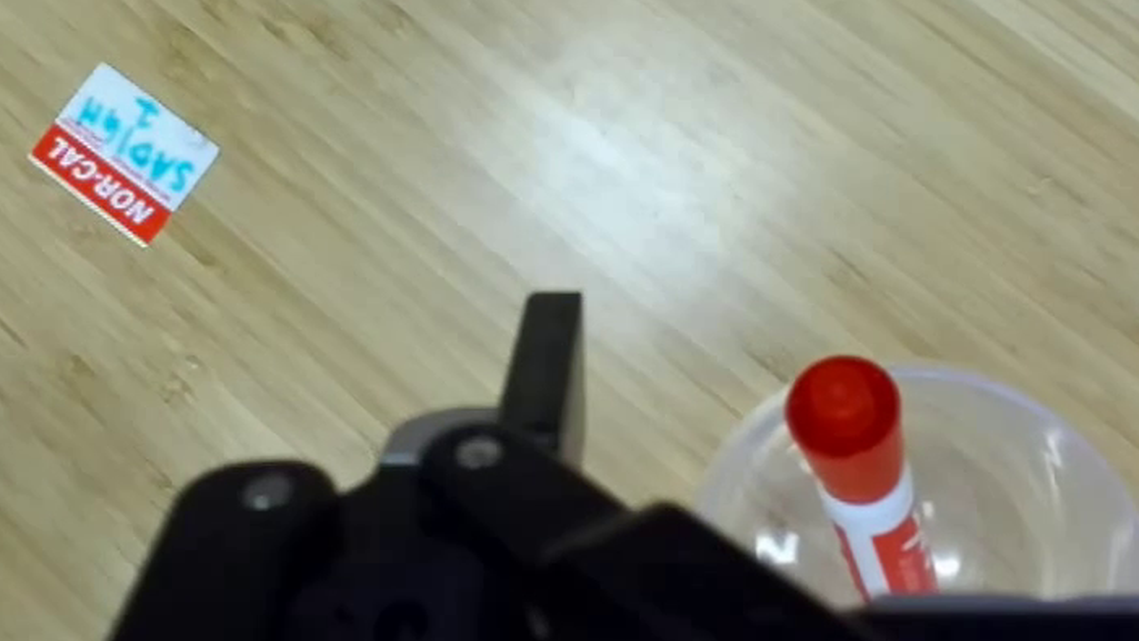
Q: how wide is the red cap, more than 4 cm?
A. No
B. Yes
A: A
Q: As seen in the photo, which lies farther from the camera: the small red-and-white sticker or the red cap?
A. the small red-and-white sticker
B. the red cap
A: A
